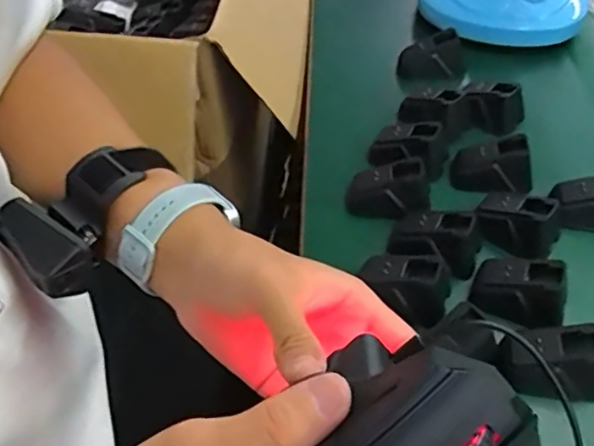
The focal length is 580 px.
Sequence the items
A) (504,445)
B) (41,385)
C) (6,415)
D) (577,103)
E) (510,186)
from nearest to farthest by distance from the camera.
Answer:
(504,445) < (6,415) < (41,385) < (510,186) < (577,103)

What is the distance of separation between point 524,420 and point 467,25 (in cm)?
54.8

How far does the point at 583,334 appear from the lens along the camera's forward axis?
363mm

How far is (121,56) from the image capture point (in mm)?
534

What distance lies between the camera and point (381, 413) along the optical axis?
0.195 m

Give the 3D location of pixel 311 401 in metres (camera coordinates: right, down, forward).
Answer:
(0.006, 0.064, 0.210)

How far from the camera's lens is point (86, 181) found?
35.6cm

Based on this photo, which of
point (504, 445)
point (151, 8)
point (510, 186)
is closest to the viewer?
point (504, 445)

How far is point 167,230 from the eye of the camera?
13.49 inches

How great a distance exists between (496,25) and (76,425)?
1.838 feet

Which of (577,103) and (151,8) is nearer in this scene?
(577,103)

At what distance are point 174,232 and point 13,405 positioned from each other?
131mm

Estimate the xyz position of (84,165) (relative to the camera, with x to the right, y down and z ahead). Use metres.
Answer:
(-0.124, -0.033, 0.361)

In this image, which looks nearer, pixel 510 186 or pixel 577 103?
pixel 510 186

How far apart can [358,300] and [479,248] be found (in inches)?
7.31

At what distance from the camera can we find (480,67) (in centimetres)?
64.0

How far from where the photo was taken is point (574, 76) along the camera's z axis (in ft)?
2.108

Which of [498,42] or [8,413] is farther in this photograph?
[498,42]

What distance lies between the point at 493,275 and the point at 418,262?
59 mm

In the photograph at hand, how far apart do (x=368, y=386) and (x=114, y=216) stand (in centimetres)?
20.3

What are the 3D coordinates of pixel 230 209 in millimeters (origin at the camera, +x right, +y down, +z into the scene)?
(-40, -8, 366)

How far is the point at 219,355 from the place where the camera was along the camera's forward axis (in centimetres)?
32.7

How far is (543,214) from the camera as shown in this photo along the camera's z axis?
1.433 feet
